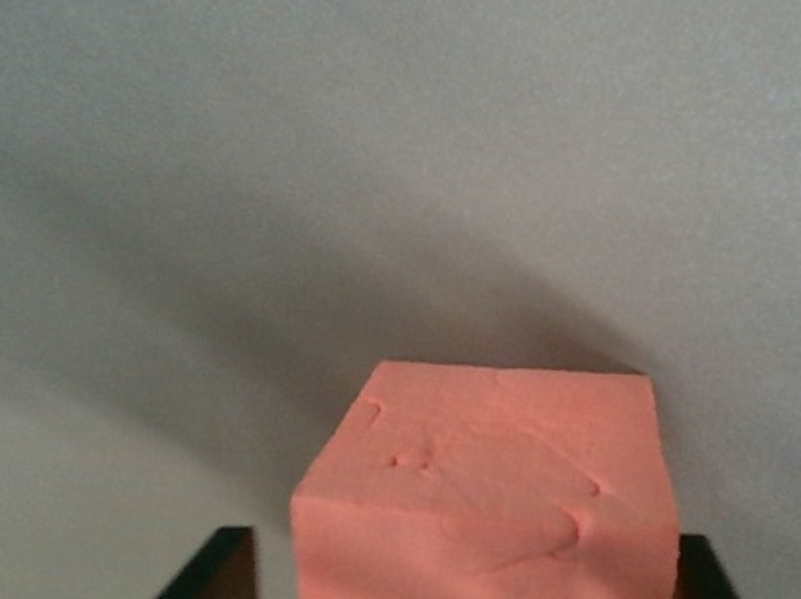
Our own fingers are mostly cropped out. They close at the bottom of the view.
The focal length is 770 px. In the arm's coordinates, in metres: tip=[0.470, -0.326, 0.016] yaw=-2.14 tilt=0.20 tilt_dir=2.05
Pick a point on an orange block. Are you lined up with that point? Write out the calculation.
Orange block: at (488, 572)
Going straight down, the gripper lands at: (463, 582)
Offset right in the picture ≈ 0.011 m
Offset up in the picture ≈ 0.032 m
Picture right, in the arm's axes = (cos(yaw), sin(yaw)) = (cos(-2.14), sin(-2.14)) = (-0.539, -0.842)
Picture up, in the arm's axes = (-sin(yaw), cos(yaw)) = (0.842, -0.539)
Move = offset right × picture right + offset up × picture up = 0.011 × (-0.539, -0.842) + 0.032 × (0.842, -0.539) = (0.021, -0.027) m
Goal = tip + move = (0.470, -0.326) + (0.021, -0.027) = (0.491, -0.353) m
Distance to move = √(0.021² + (-0.027)²) = 0.034 m
Lined up (within 0.02 m)? 0.034 ≥ 0.02, so no
